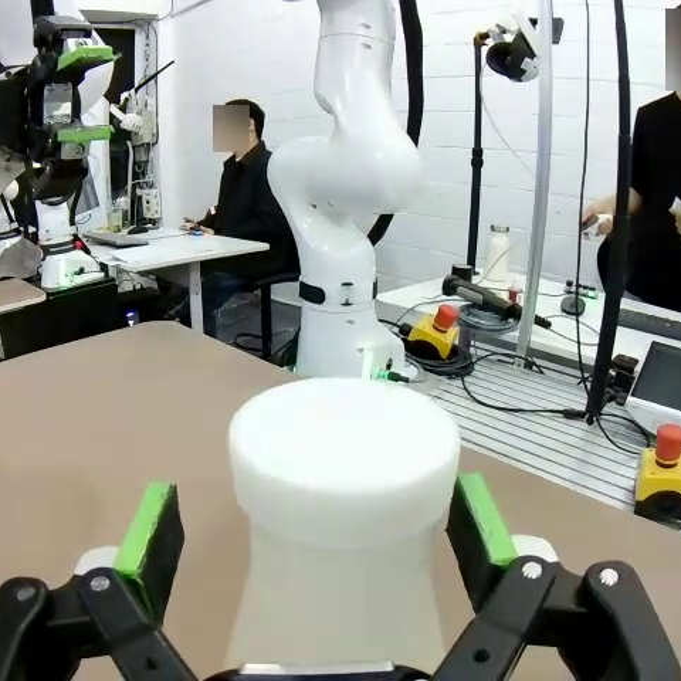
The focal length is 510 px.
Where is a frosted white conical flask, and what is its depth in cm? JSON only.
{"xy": [346, 461], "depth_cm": 9.8}
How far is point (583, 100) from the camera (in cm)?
201.5
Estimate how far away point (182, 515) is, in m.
0.332
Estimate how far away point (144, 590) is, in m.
0.101
